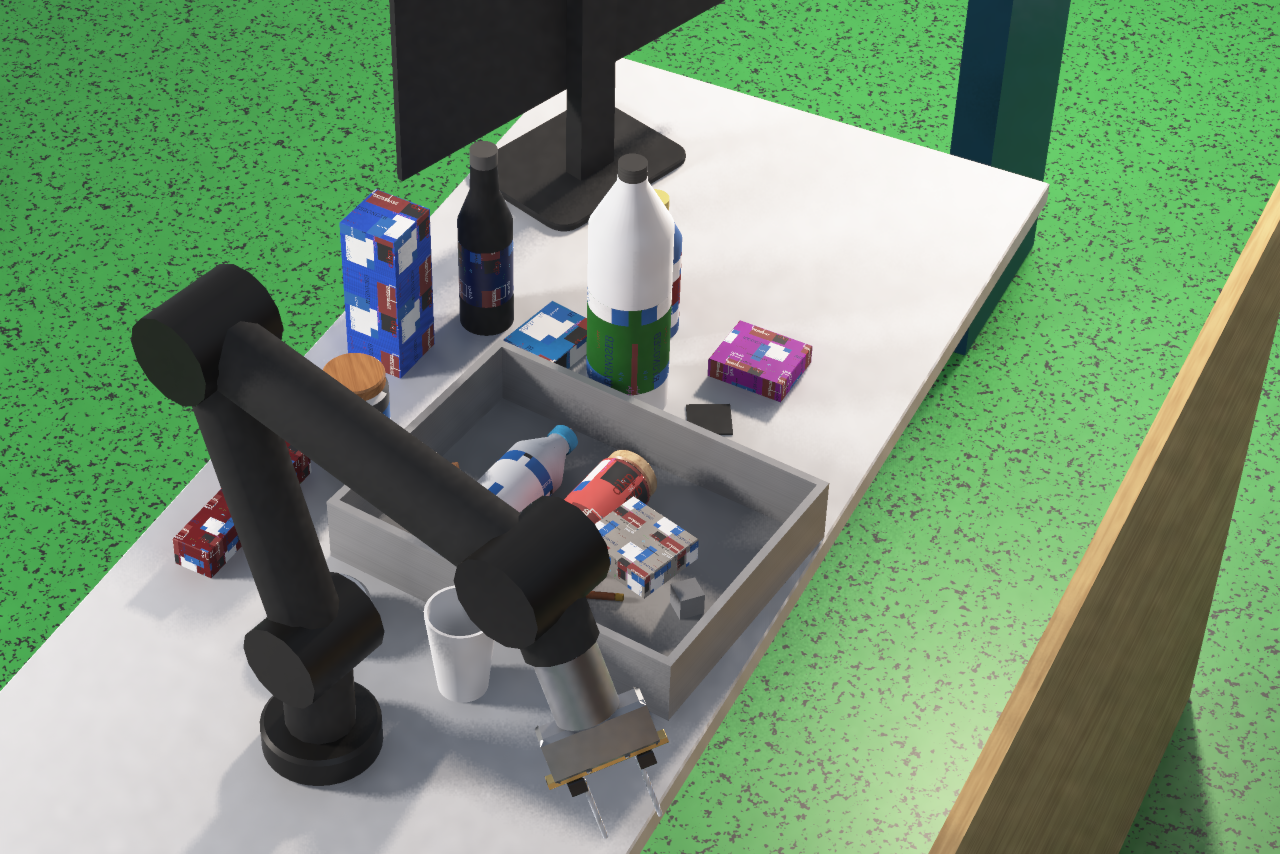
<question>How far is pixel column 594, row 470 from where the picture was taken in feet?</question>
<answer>9.0</answer>
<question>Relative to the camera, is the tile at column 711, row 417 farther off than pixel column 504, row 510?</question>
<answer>Yes</answer>
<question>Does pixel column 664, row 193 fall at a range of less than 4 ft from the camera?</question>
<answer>No</answer>
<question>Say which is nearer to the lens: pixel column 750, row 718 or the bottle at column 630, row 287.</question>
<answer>bottle at column 630, row 287</answer>
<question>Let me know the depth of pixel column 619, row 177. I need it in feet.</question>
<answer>8.9</answer>
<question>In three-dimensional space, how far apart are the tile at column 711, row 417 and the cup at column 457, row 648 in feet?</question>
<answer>1.6</answer>
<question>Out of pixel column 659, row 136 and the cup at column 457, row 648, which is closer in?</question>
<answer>cup at column 457, row 648</answer>
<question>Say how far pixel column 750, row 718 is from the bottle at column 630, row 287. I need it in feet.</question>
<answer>3.3</answer>
